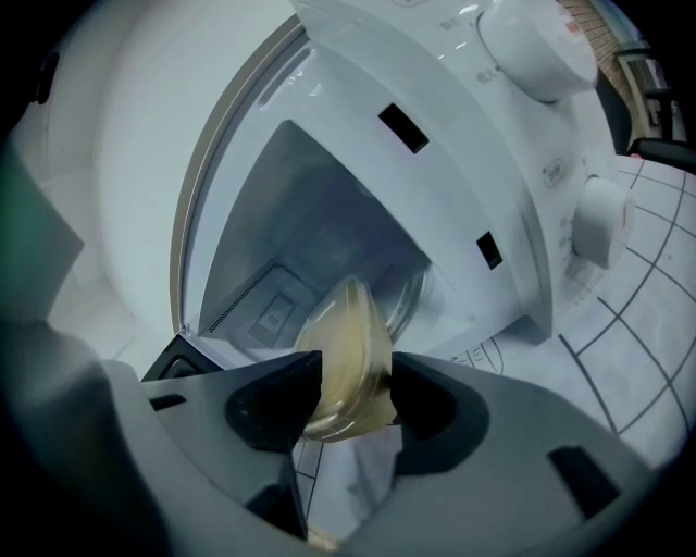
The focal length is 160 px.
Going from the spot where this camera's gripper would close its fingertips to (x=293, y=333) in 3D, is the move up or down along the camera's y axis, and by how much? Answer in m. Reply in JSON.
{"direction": "down", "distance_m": 0.072}

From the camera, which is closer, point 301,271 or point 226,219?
point 226,219

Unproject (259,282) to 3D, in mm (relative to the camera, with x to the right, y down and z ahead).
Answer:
(-196, 15, 321)

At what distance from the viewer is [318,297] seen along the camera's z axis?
0.427 metres

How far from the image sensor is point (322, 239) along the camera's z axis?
36.8 centimetres

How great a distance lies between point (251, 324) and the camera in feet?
0.906

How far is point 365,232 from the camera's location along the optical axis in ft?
1.113

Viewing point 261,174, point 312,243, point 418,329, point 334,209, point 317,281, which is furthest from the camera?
point 317,281

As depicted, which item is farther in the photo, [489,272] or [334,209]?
[334,209]

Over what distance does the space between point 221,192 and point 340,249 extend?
0.989 ft

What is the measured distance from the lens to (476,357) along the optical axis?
4.91 inches

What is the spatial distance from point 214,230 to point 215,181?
1.28 inches

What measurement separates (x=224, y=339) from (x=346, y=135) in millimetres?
290

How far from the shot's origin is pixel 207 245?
0.316 ft

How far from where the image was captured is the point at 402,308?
0.583ft

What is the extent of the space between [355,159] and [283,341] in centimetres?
33.6

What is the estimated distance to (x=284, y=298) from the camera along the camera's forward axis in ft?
1.240

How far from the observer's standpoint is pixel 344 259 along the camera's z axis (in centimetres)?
38.3

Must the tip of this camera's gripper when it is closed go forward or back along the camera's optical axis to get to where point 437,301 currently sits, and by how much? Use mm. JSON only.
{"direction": "forward", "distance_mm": 41}

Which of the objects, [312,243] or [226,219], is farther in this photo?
[312,243]

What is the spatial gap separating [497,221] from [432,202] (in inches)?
1.48

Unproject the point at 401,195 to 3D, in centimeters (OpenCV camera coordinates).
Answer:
(2.4, -3.8, 7.2)

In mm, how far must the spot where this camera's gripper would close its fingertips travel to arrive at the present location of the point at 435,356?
89

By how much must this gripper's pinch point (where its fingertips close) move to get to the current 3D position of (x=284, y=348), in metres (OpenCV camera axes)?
(-0.126, 0.093, 0.189)

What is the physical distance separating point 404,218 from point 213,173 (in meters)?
0.112

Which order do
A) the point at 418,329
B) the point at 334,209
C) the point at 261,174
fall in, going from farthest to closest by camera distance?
the point at 334,209 → the point at 418,329 → the point at 261,174

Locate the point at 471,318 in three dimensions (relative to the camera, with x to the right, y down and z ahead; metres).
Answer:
(0.092, 0.033, 0.108)
